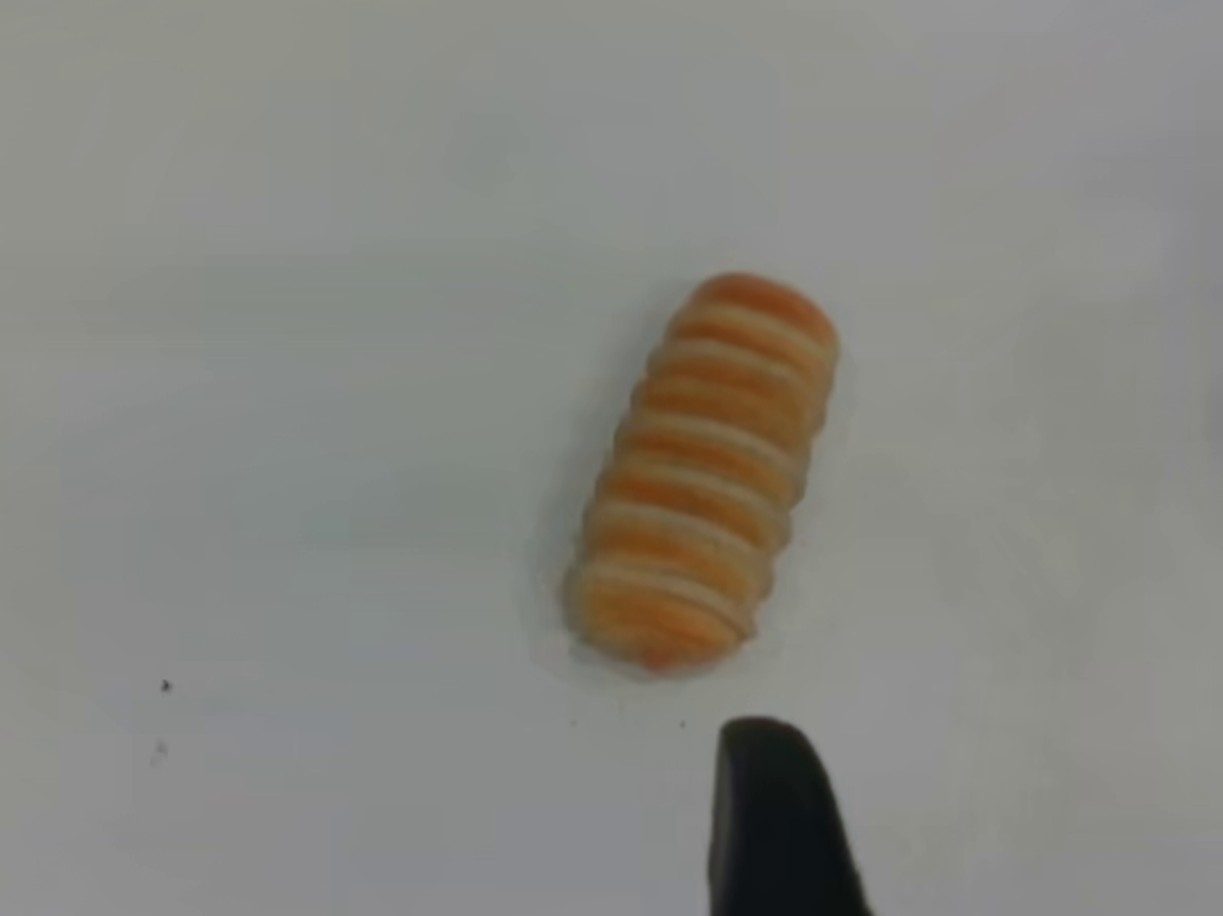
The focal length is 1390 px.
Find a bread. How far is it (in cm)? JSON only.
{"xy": [685, 535], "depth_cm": 39.8}
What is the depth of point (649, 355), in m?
0.445
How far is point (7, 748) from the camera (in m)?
0.411
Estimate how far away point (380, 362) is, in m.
0.484
